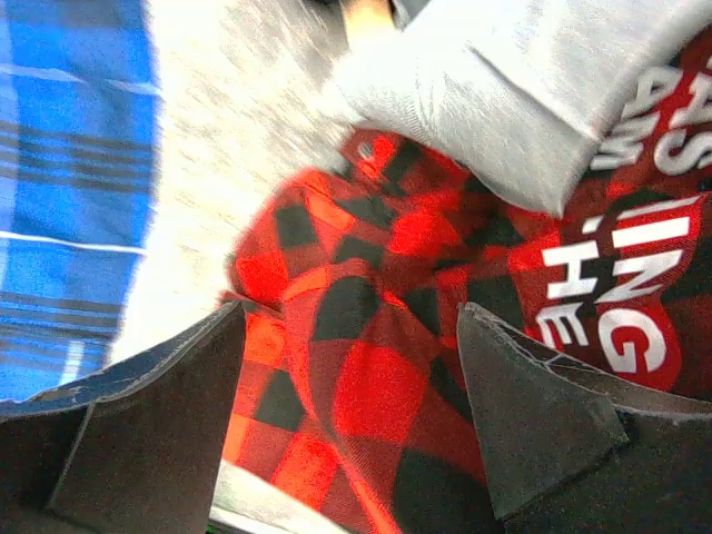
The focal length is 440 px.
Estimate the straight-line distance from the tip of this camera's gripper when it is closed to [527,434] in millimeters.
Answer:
72

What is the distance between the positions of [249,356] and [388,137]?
8.14 inches

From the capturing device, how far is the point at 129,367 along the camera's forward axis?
0.091 metres

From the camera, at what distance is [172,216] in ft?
1.127

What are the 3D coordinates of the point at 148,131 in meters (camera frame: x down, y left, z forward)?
(-0.107, 0.162, 0.336)

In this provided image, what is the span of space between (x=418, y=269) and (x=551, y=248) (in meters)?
0.102

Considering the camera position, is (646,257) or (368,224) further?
(368,224)

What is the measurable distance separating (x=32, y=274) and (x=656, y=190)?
41.2 cm

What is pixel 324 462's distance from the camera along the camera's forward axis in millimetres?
275

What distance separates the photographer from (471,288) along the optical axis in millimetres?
291

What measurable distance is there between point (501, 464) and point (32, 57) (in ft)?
1.265

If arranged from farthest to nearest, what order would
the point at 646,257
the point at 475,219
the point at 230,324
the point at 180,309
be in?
the point at 180,309, the point at 475,219, the point at 646,257, the point at 230,324

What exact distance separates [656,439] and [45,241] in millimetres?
361

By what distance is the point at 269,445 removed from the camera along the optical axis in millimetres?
298

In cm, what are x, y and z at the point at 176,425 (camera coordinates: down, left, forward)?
(3.3, 3.8, 9.1)

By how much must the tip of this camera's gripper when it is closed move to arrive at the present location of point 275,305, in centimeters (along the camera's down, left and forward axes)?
(1.4, 6.5, 21.0)

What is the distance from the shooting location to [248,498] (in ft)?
1.188

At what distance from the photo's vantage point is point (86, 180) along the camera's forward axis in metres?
0.318

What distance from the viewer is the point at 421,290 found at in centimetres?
33.1

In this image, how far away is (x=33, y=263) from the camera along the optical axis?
0.301 meters

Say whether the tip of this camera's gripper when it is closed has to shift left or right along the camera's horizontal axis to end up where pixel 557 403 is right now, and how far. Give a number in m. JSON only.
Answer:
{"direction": "right", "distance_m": 0.038}

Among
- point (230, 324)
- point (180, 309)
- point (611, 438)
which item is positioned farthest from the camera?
point (180, 309)

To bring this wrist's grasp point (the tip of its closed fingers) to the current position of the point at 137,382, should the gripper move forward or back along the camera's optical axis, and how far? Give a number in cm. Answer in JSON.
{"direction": "back", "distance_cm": 6.7}

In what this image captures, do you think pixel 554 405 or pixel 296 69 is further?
pixel 296 69

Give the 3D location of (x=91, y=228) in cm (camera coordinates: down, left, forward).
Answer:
(-2.9, 19.5, 31.8)

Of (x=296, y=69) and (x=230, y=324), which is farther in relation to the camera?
(x=296, y=69)
